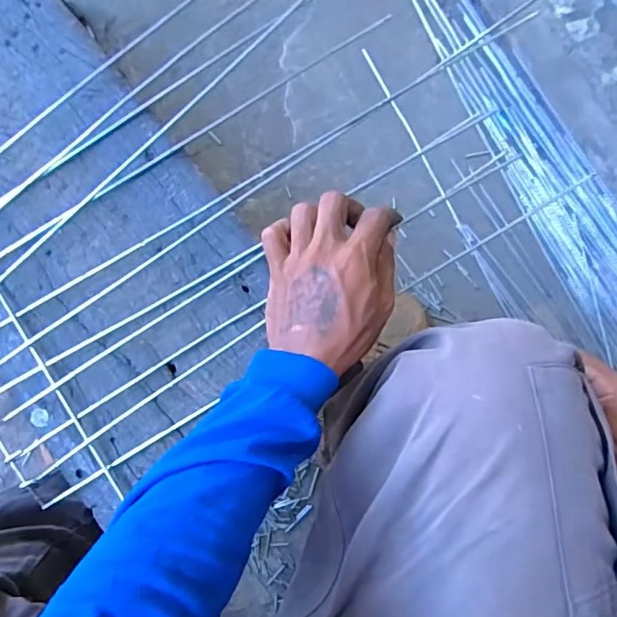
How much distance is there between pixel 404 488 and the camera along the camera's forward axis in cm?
34.7

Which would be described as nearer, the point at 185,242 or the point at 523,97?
the point at 185,242

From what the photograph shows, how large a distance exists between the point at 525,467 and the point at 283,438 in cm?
13.9

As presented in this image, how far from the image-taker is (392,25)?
3.104ft

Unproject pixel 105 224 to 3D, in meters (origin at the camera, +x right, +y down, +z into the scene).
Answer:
(-0.178, -0.069, 0.450)

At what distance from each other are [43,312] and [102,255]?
0.227ft

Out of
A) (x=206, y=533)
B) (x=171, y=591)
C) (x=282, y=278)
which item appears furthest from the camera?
(x=282, y=278)

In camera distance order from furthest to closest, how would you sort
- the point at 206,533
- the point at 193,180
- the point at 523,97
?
1. the point at 523,97
2. the point at 193,180
3. the point at 206,533

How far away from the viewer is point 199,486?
0.289 m

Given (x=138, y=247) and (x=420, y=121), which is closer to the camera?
(x=138, y=247)

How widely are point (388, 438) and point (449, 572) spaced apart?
0.091 metres

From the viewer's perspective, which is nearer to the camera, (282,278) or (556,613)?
(556,613)

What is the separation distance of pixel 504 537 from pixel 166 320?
0.948 ft

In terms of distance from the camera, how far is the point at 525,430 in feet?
1.019

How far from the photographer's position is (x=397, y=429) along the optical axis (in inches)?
14.24

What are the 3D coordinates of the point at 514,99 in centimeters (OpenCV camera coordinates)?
(30.9, -31.5, 92.0)

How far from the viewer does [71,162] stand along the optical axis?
463 millimetres

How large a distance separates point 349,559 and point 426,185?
644 millimetres

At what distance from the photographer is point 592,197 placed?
0.873 meters

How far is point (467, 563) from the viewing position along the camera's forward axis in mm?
314

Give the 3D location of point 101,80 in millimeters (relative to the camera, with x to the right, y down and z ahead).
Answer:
(-187, -196, 475)

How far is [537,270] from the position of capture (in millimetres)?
858

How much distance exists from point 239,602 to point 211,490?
56.5 cm
